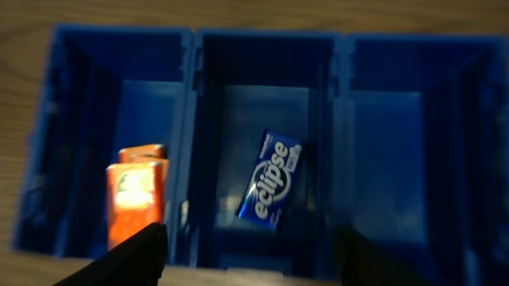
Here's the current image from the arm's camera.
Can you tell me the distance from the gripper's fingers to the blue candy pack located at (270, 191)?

Around 11.1 centimetres

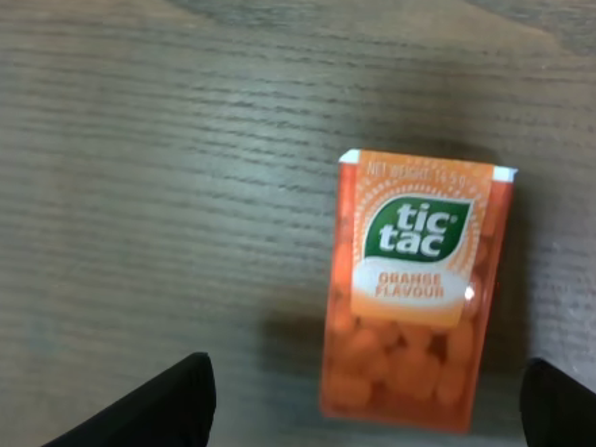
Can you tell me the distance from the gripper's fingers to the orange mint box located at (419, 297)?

Around 2.4 centimetres

